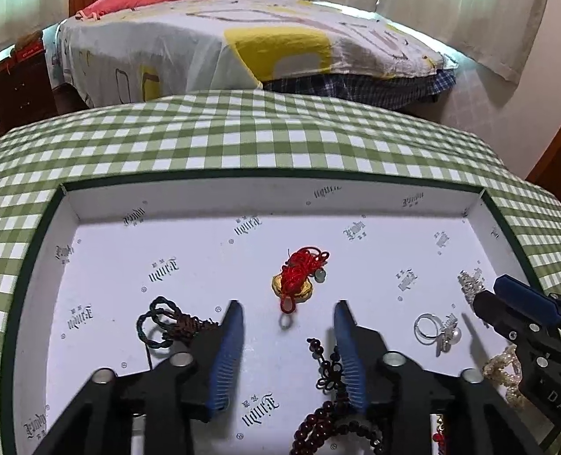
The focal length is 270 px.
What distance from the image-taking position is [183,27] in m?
0.325

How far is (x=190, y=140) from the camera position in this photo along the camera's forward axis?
8.90 inches

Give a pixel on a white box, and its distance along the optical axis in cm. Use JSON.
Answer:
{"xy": [201, 195], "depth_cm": 16.1}

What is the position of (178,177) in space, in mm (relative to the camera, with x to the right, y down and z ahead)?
(-60, -30, 150)

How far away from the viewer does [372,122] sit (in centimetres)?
34.7

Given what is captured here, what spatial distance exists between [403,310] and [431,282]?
0.113 feet

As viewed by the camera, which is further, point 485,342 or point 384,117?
point 384,117

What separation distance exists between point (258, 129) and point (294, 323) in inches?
6.84

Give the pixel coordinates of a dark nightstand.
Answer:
(19, 85)

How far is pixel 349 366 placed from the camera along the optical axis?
8.6 centimetres

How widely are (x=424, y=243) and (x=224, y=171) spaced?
0.494ft

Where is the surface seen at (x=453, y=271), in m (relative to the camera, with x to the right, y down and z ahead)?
(0.128, 0.031, 0.170)

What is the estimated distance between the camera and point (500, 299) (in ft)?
0.385

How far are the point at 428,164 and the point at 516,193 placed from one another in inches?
7.36

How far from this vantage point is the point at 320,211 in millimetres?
186

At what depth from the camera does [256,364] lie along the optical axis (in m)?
0.119

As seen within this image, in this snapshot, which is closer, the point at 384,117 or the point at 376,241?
the point at 376,241

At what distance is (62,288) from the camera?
0.403 feet

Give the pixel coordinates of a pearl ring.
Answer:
[438,331]

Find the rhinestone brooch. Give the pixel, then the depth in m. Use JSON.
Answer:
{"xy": [470, 284], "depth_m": 0.164}

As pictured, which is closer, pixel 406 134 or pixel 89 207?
pixel 89 207

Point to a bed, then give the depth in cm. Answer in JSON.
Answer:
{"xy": [245, 46], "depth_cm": 30.9}
